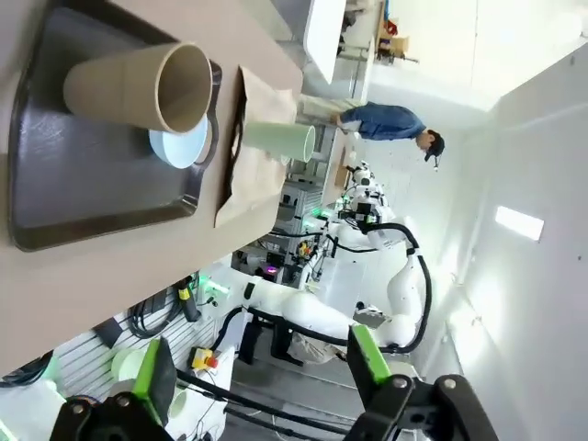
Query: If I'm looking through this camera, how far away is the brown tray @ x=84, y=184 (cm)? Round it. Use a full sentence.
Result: The range from the camera to the brown tray @ x=84, y=184 is 37 centimeters.
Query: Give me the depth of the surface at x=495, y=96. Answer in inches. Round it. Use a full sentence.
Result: In camera coordinates, the surface at x=495, y=96 has a depth of 126 inches.
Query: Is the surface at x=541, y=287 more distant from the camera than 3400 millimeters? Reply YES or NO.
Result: NO.
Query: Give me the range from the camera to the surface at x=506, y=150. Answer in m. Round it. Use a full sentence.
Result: The surface at x=506, y=150 is at a depth of 3.14 meters.
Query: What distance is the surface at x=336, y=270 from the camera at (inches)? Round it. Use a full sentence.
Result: Looking through the camera, the surface at x=336, y=270 is about 107 inches away.
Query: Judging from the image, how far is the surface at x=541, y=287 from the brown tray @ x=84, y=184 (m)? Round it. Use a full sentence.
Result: The real-world distance between the surface at x=541, y=287 and the brown tray @ x=84, y=184 is approximately 2.91 meters.
